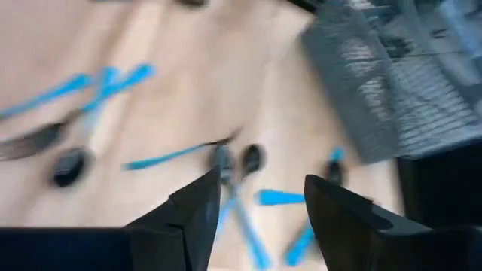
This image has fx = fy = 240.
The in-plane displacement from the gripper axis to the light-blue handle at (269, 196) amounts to 0.028 meters right and 0.147 meters down.
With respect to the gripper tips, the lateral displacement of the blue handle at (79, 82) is 0.219 meters left.
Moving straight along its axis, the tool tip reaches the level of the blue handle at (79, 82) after 0.217 meters.
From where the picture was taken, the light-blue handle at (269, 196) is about 0.350 meters away.
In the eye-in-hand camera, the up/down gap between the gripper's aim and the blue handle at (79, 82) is 0.013 meters up.
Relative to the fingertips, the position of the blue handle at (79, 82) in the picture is higher.
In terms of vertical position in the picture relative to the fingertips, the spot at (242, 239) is further down.
